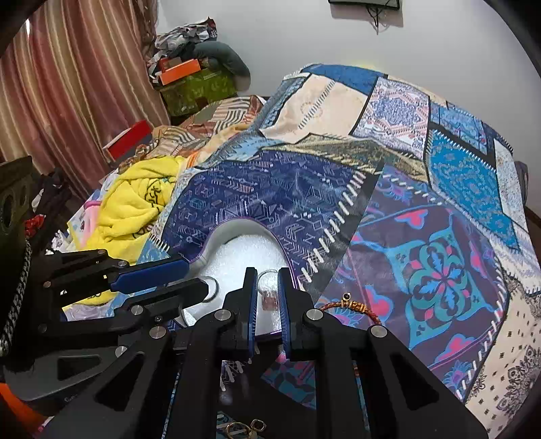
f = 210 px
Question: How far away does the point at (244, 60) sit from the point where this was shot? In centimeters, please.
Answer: 121.6 centimeters

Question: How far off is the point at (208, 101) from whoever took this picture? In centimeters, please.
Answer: 103.5 centimeters

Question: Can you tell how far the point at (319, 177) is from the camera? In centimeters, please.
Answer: 19.8 centimeters

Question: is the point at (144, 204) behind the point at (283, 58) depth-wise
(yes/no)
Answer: no

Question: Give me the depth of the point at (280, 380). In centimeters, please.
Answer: 11.6 centimeters

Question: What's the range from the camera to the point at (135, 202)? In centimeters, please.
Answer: 37.3 centimeters

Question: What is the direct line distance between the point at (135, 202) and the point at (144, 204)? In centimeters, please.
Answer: 2.2 centimeters

